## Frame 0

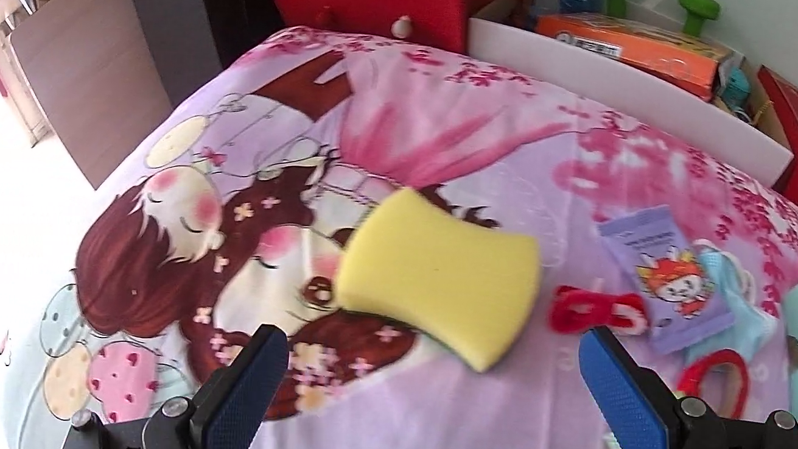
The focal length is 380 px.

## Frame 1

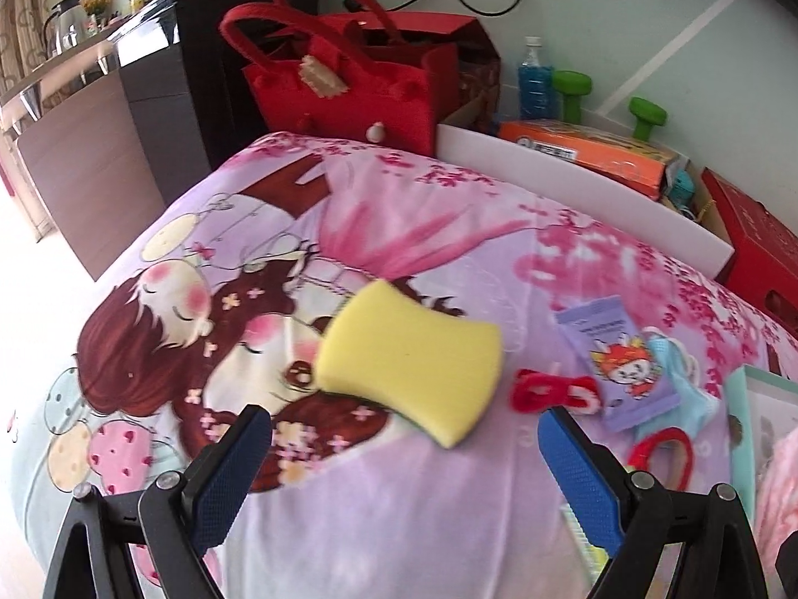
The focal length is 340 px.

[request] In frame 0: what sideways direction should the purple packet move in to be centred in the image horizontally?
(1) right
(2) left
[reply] (2)
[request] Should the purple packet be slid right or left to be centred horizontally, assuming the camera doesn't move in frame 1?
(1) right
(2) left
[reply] (2)
